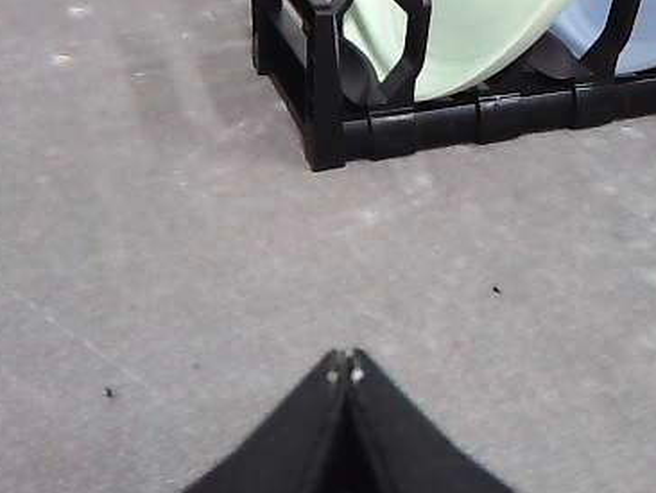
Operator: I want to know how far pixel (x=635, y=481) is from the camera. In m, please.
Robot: ~0.248 m.
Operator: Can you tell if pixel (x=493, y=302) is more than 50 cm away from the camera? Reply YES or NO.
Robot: NO.
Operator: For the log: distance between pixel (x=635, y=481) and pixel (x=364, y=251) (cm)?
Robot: ~13.4 cm.
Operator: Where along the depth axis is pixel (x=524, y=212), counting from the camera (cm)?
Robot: ~35.7 cm.
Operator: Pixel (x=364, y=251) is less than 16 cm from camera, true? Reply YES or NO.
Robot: NO.
